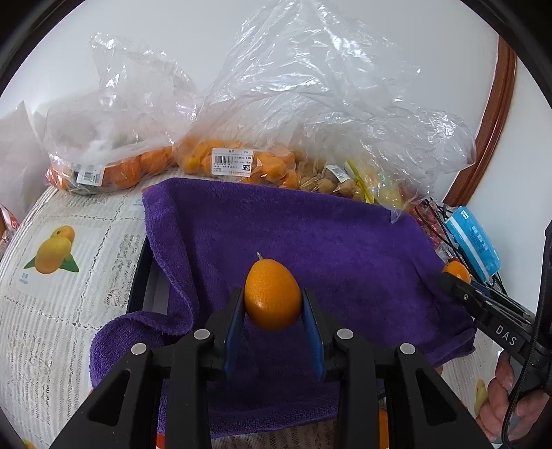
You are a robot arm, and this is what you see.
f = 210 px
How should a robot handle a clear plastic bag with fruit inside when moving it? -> Grip the gathered plastic and lift slowly so the bag doesn't tear and the fruit isn't bruised.
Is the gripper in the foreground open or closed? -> Closed around a fruit
Give me the depth of the spot at pixel column 352, row 250. Give it in centimetres. A rough figure will do. Just the number. -> 23
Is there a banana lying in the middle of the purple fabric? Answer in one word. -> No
Taking depth into account, what's the distance between the spot at pixel column 204, row 116 and the orange near column 272, row 293 (centimetres)? A rough figure will do. Just the number. -> 15
Need to know the nearer one: the orange near column 272, row 293 or the spot at pixel column 389, row 226. -> orange near column 272, row 293
